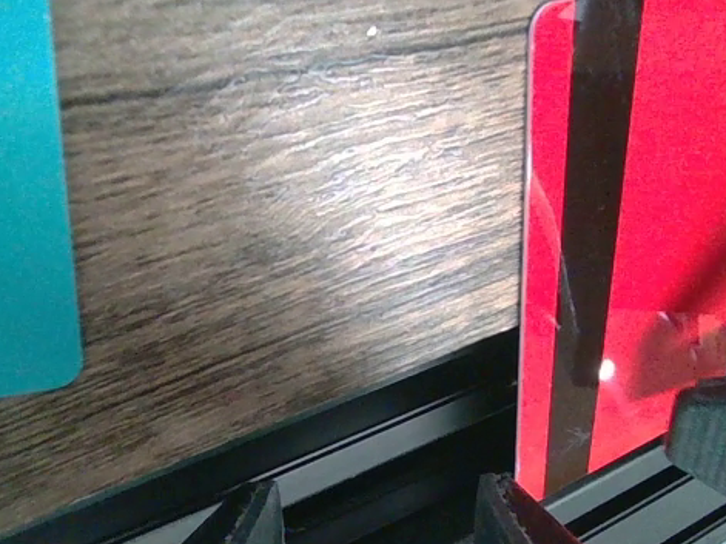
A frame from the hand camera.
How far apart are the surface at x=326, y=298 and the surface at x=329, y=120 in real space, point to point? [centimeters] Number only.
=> 2.1
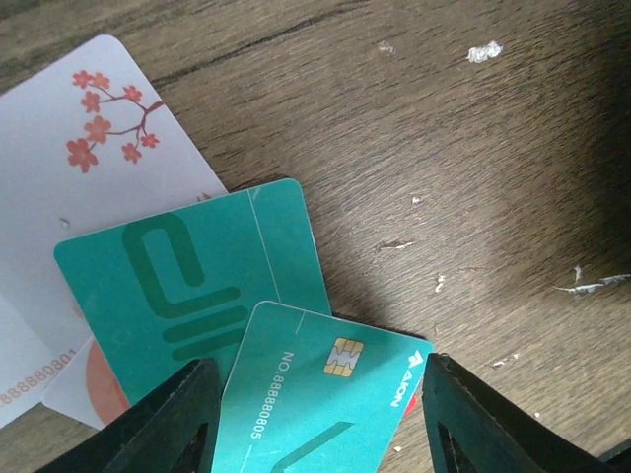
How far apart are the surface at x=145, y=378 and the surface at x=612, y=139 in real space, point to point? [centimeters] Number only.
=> 14.1
